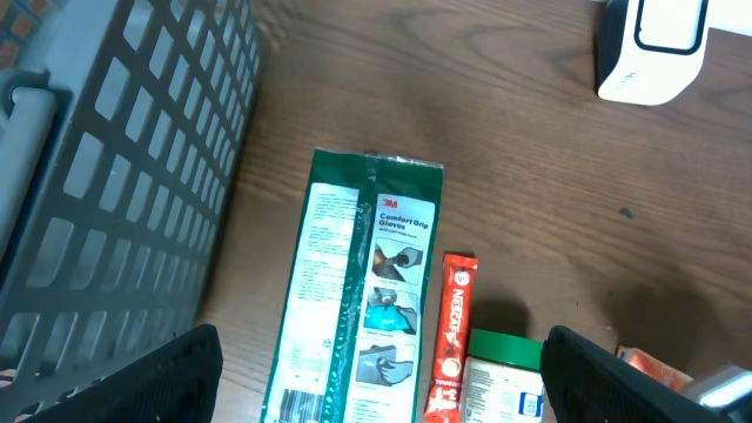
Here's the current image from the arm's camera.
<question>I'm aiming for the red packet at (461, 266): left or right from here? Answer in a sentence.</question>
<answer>The answer is right.</answer>
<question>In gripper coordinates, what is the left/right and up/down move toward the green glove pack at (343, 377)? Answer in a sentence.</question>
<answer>Shift 31 mm to the left and 211 mm down.</answer>
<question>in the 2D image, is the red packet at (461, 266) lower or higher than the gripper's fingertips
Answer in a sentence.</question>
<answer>In the 2D image, the red packet at (461, 266) appears higher than the gripper's fingertips.</answer>
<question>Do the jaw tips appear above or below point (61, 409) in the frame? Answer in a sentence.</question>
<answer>The jaw tips appear above point (61, 409) in the frame.</answer>
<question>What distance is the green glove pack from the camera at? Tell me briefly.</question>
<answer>340 mm or so.</answer>
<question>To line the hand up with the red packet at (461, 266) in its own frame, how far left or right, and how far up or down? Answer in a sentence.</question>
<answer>To center the red packet at (461, 266) on the tool axis, the gripper moves 82 mm to the right and 143 mm down.</answer>
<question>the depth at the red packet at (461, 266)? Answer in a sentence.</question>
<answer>That's 379 mm.</answer>
